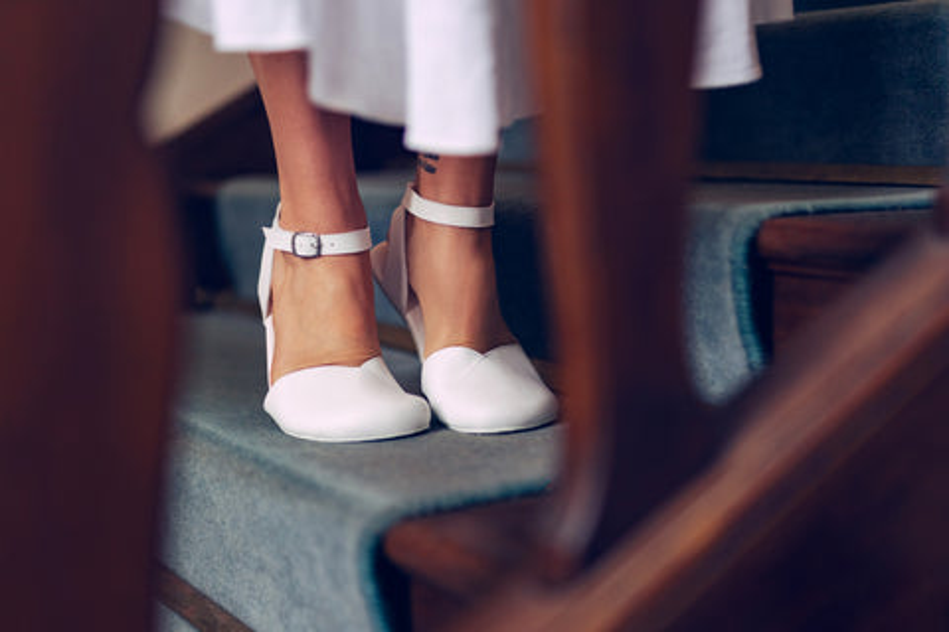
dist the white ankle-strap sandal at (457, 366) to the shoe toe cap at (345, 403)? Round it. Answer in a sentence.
The distance is about 8 cm.
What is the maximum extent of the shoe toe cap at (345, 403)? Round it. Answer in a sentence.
That's around 10 cm.
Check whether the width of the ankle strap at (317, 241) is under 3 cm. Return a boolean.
True
